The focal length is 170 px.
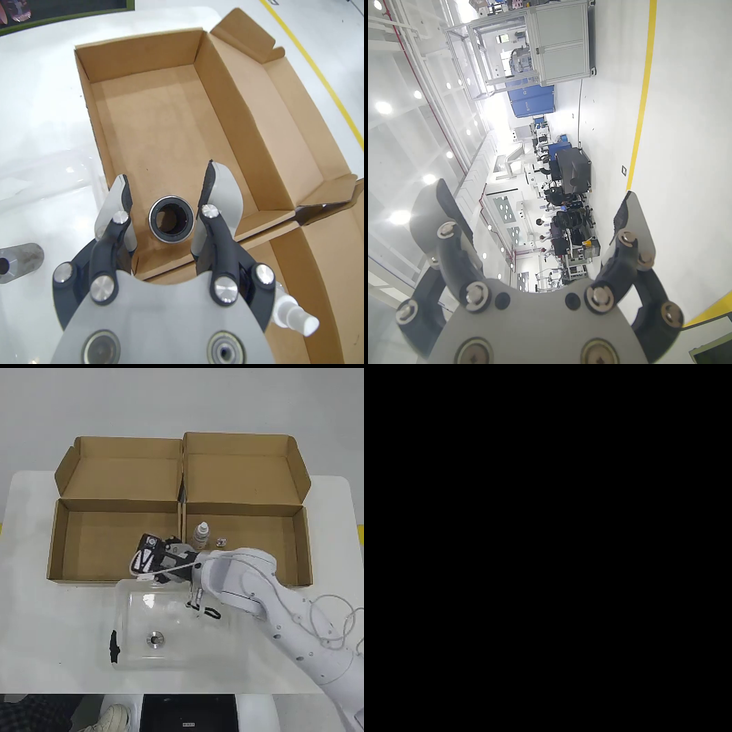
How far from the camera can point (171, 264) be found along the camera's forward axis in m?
0.18

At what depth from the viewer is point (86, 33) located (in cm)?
29.3

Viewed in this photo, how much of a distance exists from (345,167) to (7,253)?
58.5cm

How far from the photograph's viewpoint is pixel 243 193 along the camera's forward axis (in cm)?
27.8

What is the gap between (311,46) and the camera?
5.013 feet

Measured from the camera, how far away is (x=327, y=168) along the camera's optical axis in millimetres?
348

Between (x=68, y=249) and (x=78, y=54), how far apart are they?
0.28 meters

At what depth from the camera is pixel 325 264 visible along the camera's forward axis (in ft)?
0.70

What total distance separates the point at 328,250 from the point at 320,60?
2.15 meters

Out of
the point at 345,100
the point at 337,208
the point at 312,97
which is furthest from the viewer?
the point at 345,100

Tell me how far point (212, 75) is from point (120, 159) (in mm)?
214

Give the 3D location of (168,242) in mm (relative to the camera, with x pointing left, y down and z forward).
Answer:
(15, 63, 173)

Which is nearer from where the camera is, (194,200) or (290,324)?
(290,324)

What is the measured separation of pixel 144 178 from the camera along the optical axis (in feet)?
0.83

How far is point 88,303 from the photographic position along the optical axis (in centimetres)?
5.3

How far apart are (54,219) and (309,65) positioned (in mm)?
2132

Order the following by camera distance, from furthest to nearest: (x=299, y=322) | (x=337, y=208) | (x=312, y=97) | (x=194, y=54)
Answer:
(x=312, y=97), (x=194, y=54), (x=337, y=208), (x=299, y=322)

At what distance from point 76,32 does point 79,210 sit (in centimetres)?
35.7

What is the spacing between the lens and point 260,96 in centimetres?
28.0

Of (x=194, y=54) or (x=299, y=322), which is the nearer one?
(x=299, y=322)

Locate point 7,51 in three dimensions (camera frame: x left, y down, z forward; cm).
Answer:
(34.0, -25.4, 25.6)

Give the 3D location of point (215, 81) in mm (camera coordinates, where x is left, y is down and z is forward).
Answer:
(-57, -172, 276)

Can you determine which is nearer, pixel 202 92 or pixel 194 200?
pixel 194 200
